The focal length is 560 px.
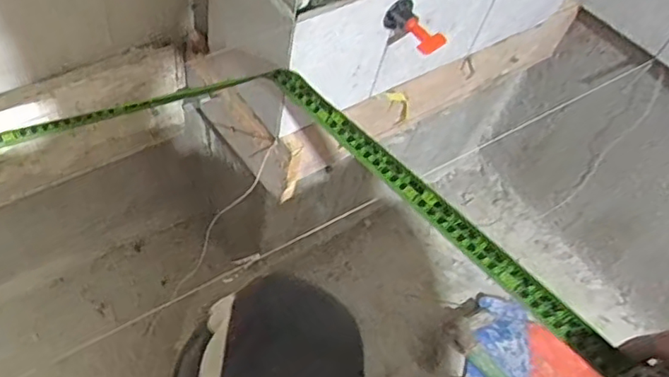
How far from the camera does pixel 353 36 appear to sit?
0.568 meters

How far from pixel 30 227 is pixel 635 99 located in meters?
0.863

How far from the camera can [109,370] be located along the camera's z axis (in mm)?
809

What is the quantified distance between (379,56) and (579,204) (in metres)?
0.536

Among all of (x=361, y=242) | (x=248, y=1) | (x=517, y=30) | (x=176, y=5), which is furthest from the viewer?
(x=361, y=242)

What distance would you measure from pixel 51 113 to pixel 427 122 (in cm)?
52.2

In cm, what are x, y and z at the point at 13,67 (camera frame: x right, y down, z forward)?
(-34.8, -13.3, 56.5)

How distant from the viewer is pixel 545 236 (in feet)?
3.444

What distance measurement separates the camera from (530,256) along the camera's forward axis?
1.061 metres

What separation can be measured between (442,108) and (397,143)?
78 millimetres

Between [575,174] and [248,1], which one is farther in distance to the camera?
[575,174]

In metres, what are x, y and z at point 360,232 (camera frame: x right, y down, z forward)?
(0.039, 0.075, 0.982)

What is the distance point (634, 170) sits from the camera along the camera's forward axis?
90.5cm

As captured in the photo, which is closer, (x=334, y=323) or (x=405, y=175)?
(x=334, y=323)

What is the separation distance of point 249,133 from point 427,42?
0.225 metres

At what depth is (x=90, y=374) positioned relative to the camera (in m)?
0.802

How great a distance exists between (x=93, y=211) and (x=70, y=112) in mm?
248

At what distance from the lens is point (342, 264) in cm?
96.7

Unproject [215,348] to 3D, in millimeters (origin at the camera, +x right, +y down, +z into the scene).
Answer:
(-81, 109, 372)

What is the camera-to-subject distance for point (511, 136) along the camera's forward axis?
41.64 inches

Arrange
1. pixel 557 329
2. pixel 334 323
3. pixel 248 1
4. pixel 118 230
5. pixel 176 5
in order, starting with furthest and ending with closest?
pixel 118 230
pixel 176 5
pixel 248 1
pixel 557 329
pixel 334 323

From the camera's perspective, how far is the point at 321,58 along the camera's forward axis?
55.0 cm

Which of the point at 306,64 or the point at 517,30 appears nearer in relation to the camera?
the point at 306,64
